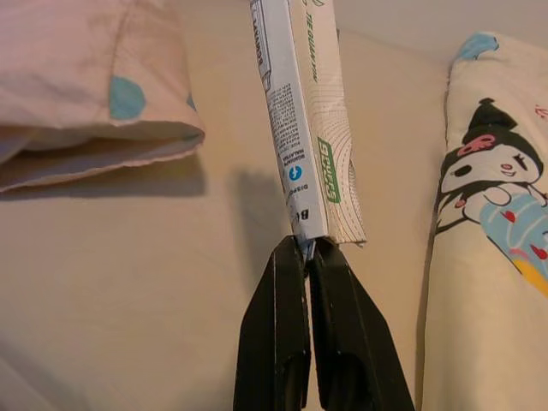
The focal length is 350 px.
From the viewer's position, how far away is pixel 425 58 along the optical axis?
0.742 metres

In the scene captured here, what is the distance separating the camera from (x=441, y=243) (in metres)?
0.277

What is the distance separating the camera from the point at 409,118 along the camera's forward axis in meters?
0.487

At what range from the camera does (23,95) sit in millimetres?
189

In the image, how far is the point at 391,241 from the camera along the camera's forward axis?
0.971 ft

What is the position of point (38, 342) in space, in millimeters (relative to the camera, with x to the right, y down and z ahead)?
(-137, 83, 196)

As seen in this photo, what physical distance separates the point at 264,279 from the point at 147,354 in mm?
150

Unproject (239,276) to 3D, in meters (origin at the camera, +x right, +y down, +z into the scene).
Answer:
(-0.026, 0.053, 0.239)

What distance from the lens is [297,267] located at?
3.37 inches

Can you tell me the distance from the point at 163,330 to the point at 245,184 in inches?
5.45

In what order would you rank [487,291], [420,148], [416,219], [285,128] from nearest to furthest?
[285,128]
[487,291]
[416,219]
[420,148]

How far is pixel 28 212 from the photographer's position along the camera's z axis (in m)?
0.236

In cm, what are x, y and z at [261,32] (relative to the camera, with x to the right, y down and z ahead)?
(-0.6, -6.1, 12.7)

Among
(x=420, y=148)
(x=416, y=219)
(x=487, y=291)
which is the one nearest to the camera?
(x=487, y=291)

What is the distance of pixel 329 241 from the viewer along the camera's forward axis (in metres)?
0.102

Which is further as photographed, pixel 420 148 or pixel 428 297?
pixel 420 148

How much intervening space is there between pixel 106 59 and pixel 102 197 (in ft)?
0.324

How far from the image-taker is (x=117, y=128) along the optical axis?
0.675 ft

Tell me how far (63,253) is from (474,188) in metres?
0.328

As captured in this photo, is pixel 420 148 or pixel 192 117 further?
pixel 420 148

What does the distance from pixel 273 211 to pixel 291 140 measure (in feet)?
0.572

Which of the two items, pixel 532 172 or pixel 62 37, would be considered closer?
pixel 62 37

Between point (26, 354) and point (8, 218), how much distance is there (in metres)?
0.093
